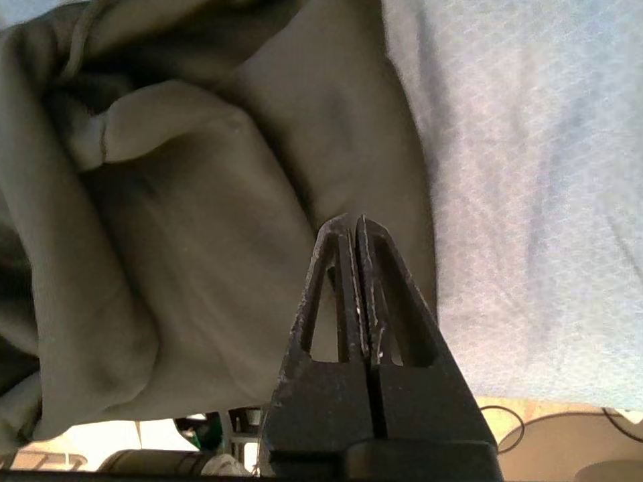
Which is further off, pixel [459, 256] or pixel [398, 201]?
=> Pixel [459, 256].
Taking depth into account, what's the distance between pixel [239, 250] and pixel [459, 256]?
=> 0.13 m.
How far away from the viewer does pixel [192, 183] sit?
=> 0.22 m.
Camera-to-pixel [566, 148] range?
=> 0.23 m.
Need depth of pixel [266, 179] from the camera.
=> 0.21 m.
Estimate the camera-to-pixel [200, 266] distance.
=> 0.24 m.
